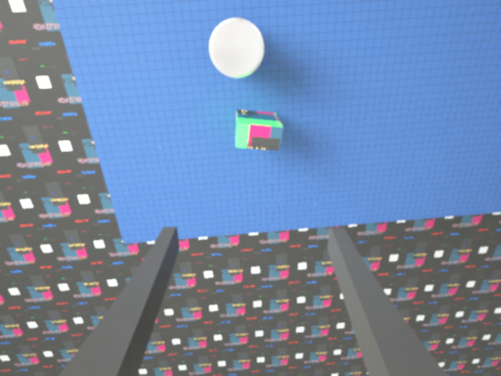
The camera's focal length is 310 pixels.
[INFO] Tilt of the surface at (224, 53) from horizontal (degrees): 0
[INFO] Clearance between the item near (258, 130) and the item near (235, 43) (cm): 7
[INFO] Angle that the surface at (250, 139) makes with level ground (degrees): 0
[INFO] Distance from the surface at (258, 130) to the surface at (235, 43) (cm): 13
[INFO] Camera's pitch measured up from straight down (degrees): 27
